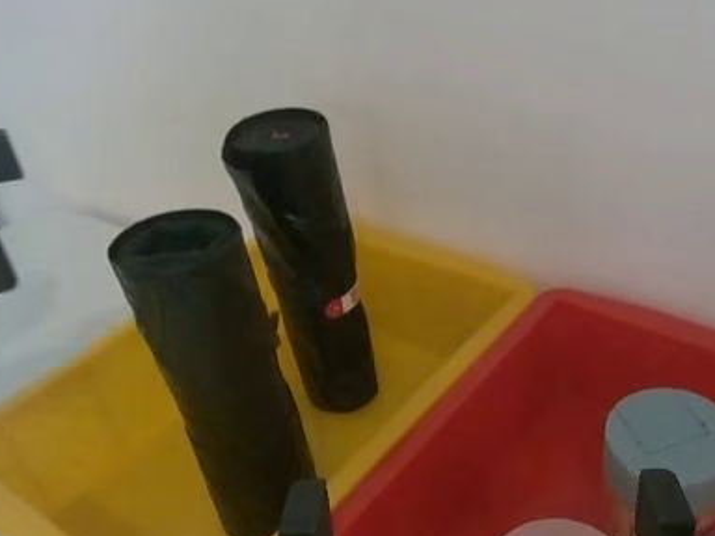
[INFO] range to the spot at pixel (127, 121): 22 in.
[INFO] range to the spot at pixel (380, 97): 16 in.
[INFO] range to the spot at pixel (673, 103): 12 in.
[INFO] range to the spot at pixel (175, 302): 10 in.
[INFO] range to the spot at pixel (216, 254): 10 in.
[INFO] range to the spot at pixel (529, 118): 14 in.
